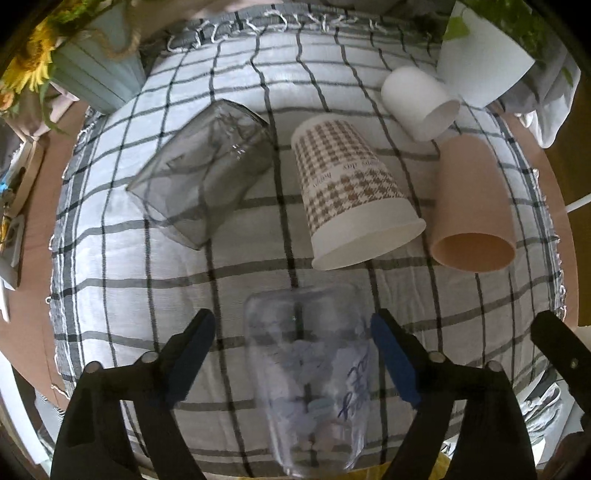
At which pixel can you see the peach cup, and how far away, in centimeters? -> column 473, row 207, 11.4 cm
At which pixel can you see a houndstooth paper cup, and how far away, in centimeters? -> column 351, row 192, 10.9 cm
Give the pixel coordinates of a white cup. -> column 417, row 100
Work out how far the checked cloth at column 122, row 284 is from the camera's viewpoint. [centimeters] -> Roughly 16.2 cm.
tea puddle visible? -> Nope.
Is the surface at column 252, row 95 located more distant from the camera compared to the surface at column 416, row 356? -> Yep.
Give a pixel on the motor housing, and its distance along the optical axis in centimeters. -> I can't find the motor housing in this picture.
